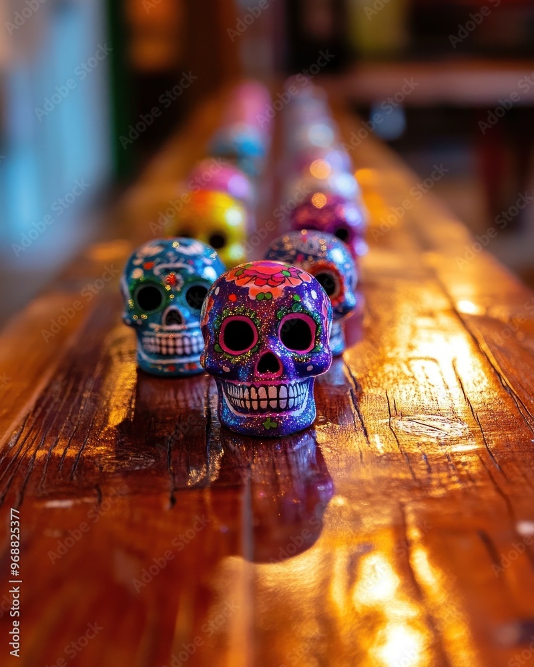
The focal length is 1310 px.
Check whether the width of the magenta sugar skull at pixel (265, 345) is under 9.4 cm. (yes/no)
Yes
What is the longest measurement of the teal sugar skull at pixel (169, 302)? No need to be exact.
8 cm
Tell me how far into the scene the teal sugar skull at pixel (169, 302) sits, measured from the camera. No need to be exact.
77 cm
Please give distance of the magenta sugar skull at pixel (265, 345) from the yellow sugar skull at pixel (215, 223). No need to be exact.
26 cm
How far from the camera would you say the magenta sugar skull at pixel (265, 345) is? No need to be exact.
67 cm
